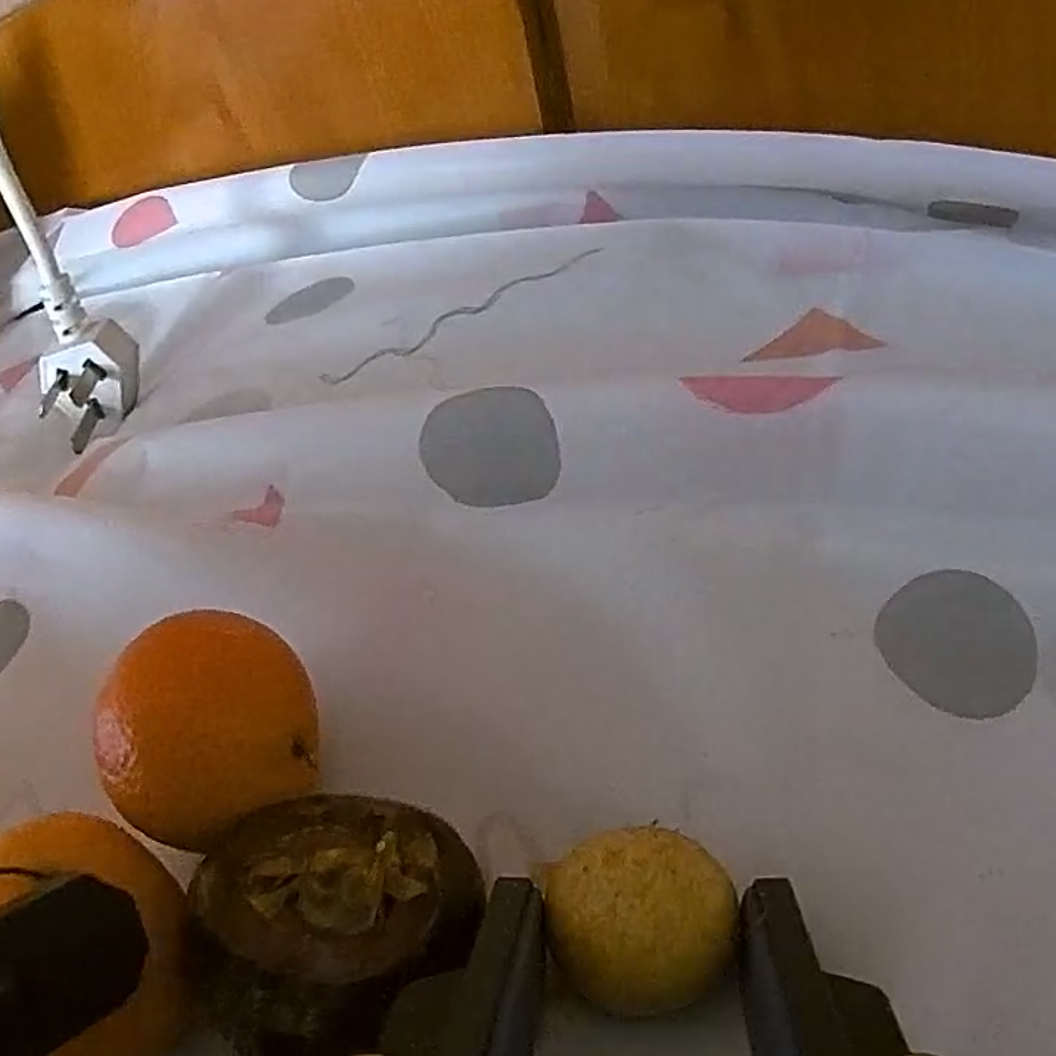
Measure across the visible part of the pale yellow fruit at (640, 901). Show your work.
Actual span ≈ 2.5 cm
Edges: (626, 826), (663, 1014)
Span in pixels = √((663 - 626)² + (1014 - 826)²) = 192 px
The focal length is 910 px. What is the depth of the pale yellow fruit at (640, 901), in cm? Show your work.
Depth = focal length · actual span / span in pixels = 910 · 2.5 / 192 = 11.8 cm
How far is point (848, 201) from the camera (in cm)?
25.8
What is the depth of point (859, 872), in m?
0.13
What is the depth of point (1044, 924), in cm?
12.1
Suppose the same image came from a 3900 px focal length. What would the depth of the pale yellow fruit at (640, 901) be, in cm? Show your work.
Depth = focal length · actual span / span in pixels = 3900 · 2.5 / 192 = 50.8 cm
